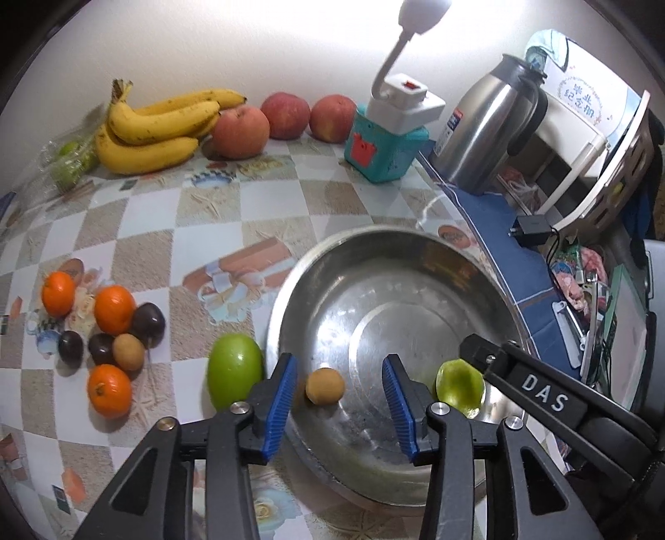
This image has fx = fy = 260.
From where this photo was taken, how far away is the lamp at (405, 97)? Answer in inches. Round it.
~7 in
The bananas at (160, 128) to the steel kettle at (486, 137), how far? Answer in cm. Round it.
~46 cm
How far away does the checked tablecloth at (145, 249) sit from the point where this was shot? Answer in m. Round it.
~0.18 m
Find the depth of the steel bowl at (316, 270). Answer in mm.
~184 mm
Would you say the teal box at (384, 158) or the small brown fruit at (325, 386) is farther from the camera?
the teal box
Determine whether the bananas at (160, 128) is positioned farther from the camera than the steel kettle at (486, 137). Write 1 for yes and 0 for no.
0
